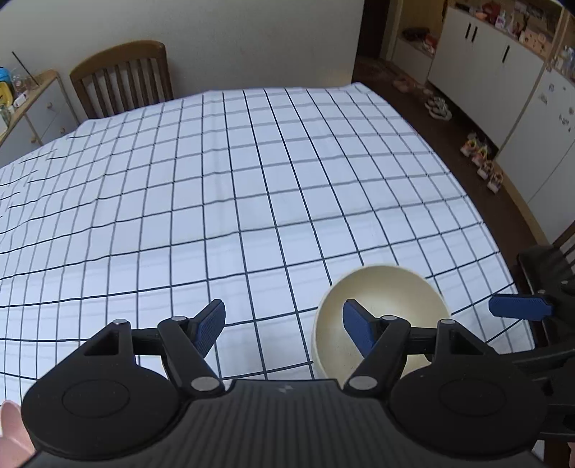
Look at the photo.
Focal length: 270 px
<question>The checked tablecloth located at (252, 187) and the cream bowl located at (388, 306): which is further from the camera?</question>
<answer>The checked tablecloth.</answer>
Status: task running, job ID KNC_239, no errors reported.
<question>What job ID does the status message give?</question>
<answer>KNC_239</answer>
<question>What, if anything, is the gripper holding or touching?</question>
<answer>It seems to be touching the cream container.</answer>
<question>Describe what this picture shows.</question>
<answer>A black gripper reaches over a table with a white and dark grid-patterned cover, near a cream-coloured round container, with a wooden chair and white cabinets in the background.</answer>
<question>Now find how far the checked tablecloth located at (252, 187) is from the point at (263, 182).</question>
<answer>1.5 cm.</answer>
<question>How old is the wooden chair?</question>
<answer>The photo can't show how old the chair is.</answer>
